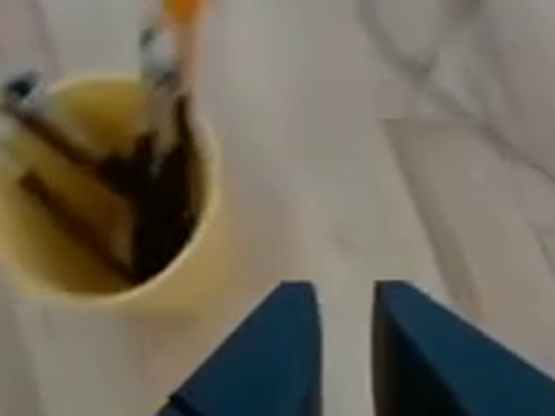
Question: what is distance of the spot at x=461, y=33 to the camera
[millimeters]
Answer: I'd say 426 millimeters.

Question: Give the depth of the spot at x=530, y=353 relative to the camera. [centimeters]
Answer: About 38.3 centimeters from the camera.

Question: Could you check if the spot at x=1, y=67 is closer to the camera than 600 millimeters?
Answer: Yes

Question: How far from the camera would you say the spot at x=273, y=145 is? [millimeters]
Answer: Roughly 423 millimeters.

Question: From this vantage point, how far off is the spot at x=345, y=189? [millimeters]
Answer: Roughly 412 millimeters from the viewpoint.

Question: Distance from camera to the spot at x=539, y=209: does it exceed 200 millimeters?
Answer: Yes

